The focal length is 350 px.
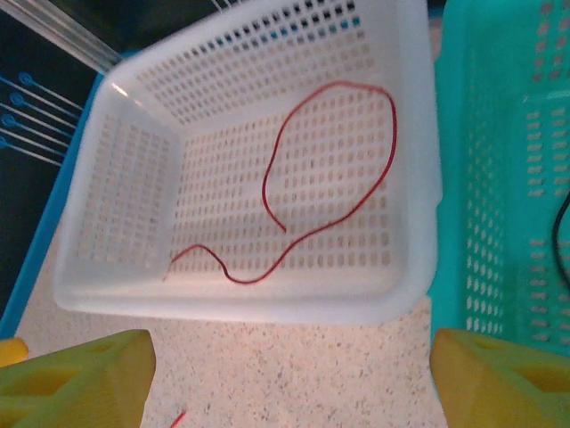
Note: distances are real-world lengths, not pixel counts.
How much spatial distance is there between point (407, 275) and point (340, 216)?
142 mm

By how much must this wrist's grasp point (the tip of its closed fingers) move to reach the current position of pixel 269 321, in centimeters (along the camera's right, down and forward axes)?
(-1.1, 2.7, 11.4)

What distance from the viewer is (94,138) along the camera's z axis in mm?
380

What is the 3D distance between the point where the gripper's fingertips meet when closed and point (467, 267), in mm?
124

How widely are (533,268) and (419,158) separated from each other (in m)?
0.128

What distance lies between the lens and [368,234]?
0.296 metres

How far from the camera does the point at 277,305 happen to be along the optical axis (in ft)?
0.678

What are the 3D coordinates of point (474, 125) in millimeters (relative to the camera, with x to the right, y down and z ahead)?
(110, -54, 203)

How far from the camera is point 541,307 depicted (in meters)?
0.229

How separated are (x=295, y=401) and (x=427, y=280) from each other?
18.9cm

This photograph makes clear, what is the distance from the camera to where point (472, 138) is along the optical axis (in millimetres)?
199

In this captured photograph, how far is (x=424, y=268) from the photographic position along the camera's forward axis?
0.170m

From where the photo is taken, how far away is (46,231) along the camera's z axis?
0.589 metres

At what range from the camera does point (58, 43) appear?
57.6 centimetres

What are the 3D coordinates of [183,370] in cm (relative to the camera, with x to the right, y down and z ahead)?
(-10.8, 15.9, 36.1)

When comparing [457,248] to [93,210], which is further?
[93,210]

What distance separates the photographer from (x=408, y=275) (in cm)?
17.3

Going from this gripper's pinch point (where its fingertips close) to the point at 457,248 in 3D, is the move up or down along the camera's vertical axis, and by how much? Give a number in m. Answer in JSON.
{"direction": "up", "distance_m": 0.019}

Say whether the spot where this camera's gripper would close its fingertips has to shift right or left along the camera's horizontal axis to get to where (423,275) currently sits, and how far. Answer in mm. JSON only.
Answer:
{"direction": "right", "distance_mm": 66}

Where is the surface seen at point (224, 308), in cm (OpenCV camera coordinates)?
(-3.9, 5.8, 22.4)

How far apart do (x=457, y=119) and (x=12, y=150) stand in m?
0.653

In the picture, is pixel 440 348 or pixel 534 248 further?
pixel 534 248

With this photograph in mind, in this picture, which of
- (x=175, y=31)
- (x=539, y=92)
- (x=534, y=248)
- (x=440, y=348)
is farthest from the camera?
(x=175, y=31)

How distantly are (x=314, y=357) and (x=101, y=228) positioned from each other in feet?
0.833

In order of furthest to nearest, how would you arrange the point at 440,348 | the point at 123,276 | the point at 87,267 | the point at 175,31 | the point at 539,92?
the point at 175,31, the point at 123,276, the point at 87,267, the point at 539,92, the point at 440,348

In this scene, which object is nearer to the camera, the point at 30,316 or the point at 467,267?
the point at 467,267

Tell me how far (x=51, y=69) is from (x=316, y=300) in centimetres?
63.7
